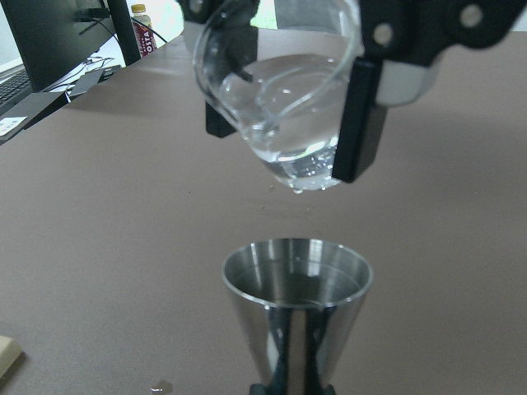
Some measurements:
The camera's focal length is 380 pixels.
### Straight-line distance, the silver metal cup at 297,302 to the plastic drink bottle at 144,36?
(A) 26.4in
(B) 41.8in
B

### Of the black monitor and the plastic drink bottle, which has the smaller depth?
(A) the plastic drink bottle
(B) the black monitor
B

